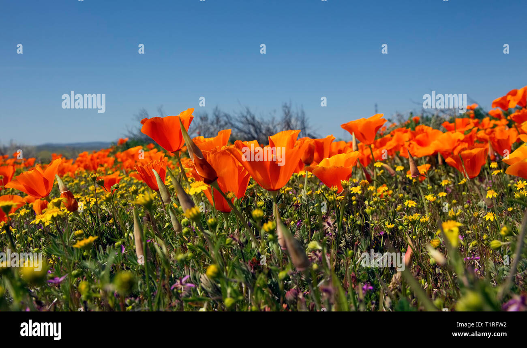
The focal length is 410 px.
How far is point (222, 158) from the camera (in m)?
0.28
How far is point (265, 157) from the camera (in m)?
0.27
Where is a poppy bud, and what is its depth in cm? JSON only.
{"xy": [198, 158], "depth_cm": 26.4}
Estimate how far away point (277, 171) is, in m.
0.27
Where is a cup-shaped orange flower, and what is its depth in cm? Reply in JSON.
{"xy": [270, 159], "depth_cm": 26.6}
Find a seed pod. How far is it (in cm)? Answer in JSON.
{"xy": [138, 238], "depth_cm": 26.2}
